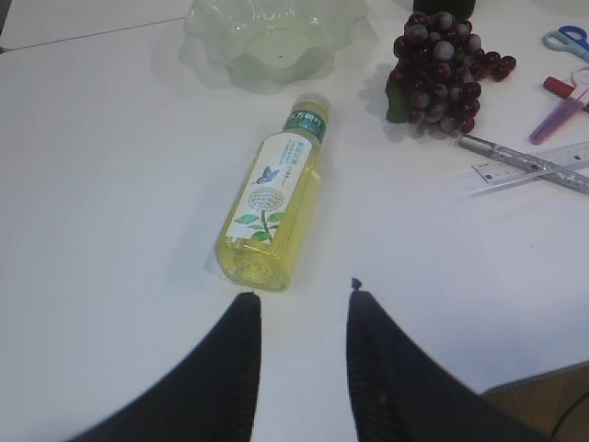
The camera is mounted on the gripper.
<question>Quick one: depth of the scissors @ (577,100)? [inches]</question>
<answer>Approximately 18.6 in</answer>
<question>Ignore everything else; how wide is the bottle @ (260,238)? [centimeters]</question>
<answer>Approximately 6.5 cm</answer>
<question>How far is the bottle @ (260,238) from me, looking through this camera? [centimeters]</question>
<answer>Approximately 34.5 cm</answer>
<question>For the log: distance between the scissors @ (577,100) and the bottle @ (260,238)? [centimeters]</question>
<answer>Approximately 36.9 cm</answer>
